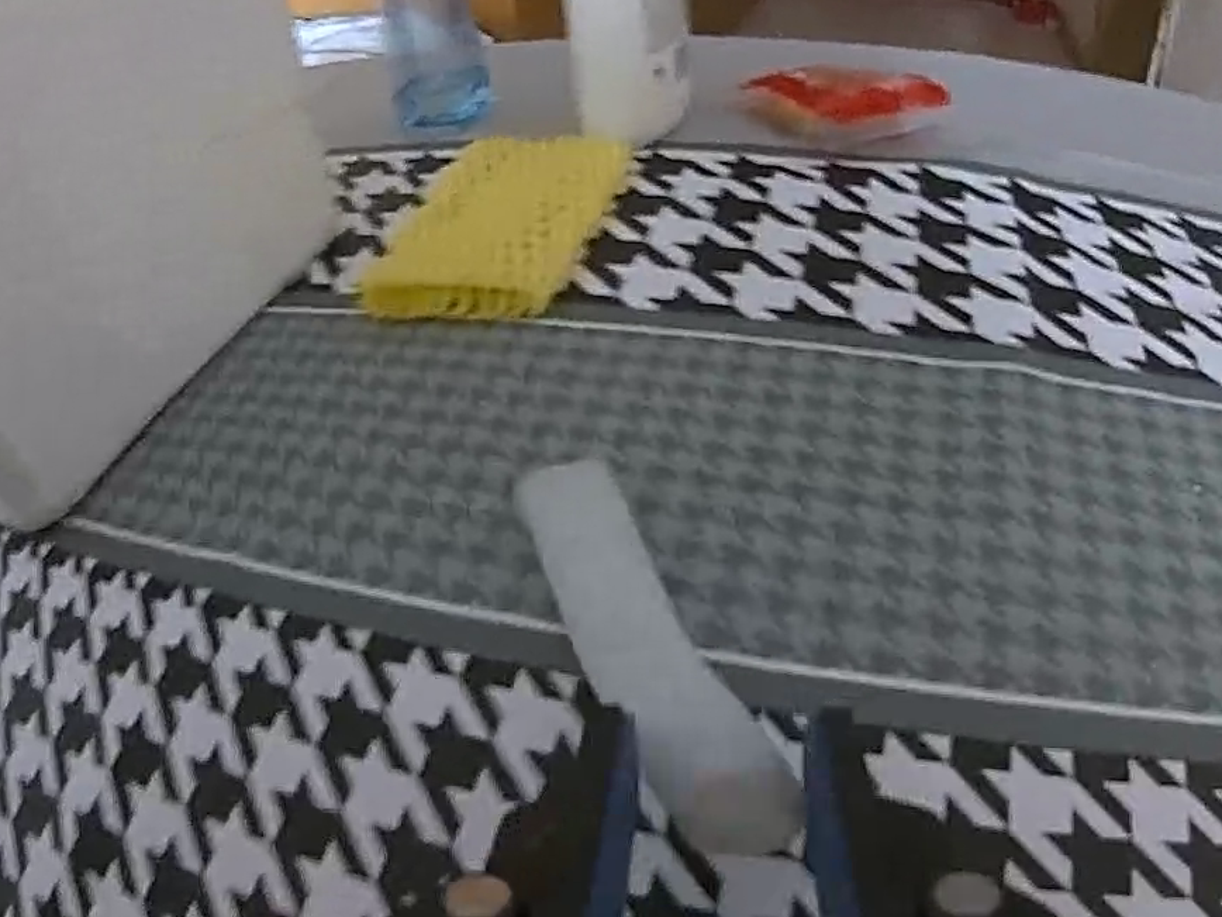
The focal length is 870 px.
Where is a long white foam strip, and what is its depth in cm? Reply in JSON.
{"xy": [713, 762], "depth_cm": 14.3}
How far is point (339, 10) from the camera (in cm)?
128.6
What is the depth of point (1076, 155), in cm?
33.1
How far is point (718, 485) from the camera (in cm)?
20.4
